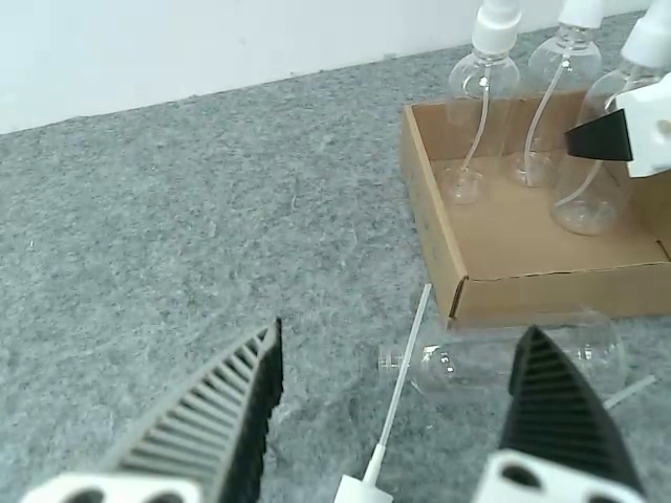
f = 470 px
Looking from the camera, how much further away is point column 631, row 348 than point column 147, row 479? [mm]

approximately 197 mm

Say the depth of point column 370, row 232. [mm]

approximately 351 mm

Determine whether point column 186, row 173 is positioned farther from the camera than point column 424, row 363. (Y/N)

Y

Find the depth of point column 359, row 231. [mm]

approximately 352 mm

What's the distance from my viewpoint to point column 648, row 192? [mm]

approximately 332 mm

